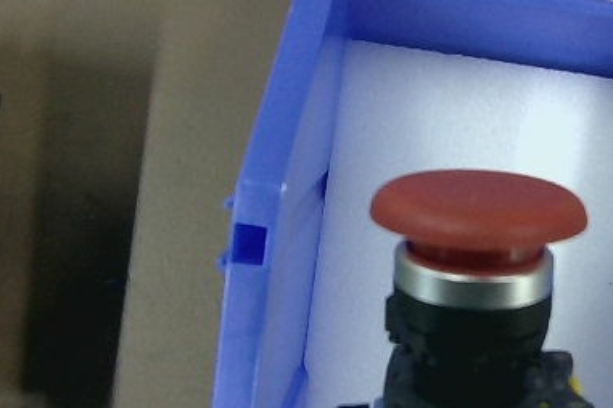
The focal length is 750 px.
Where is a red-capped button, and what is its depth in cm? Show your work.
Location: (480, 220)
Opposite edges: (377, 221), (586, 221)
Span in pixels = 586 - 377 = 209 px
Physical span ≈ 4.0 cm
Distance from the camera = focal length × physical span / span in pixels = 750 × 4.0 / 209 = 14.4 cm
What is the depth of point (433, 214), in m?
0.14
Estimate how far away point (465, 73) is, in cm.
29.4
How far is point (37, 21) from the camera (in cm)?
32.1
